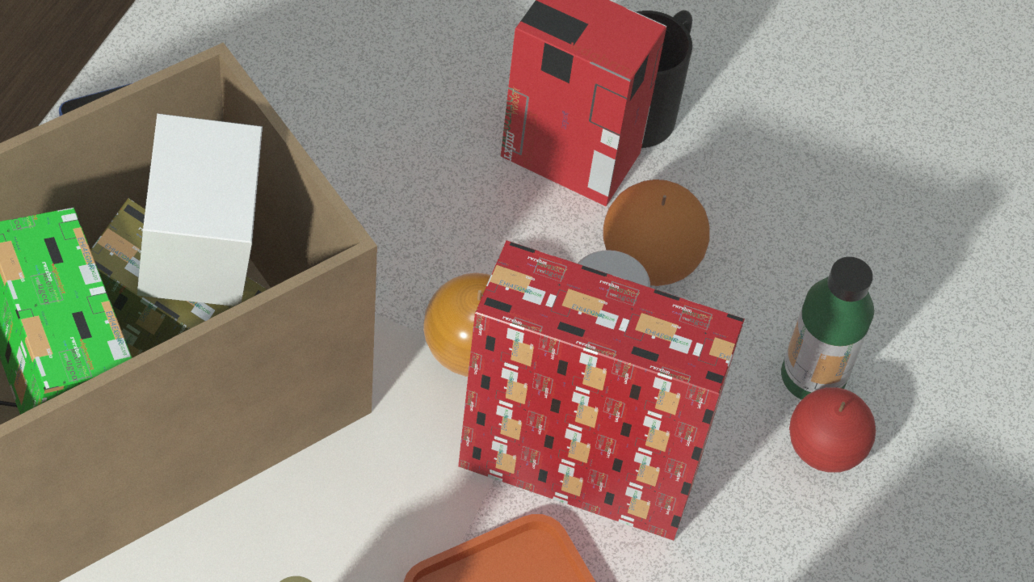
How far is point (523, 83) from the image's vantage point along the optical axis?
1600mm

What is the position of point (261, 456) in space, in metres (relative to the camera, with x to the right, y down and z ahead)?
(-0.183, 0.118, 1.497)

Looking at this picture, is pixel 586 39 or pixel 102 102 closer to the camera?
pixel 102 102

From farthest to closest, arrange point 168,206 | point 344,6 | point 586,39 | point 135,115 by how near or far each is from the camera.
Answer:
point 344,6, point 586,39, point 135,115, point 168,206

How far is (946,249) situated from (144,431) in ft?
2.21

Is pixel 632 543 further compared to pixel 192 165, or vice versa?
pixel 632 543

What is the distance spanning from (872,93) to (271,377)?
2.024ft

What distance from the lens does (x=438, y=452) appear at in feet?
5.04

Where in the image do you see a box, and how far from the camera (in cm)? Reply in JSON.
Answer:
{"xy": [593, 388], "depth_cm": 138.0}

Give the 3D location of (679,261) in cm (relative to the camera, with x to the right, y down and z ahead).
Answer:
(12.3, -2.2, 158.2)

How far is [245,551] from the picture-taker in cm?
148.1

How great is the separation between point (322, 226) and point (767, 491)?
38.8 cm

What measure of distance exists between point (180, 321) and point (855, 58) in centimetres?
66.7

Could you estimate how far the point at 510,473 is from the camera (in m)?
1.51

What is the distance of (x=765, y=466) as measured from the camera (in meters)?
1.55

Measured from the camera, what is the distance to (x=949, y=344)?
162.2cm

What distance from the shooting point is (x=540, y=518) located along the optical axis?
1.50m

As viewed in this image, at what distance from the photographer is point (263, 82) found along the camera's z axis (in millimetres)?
1711
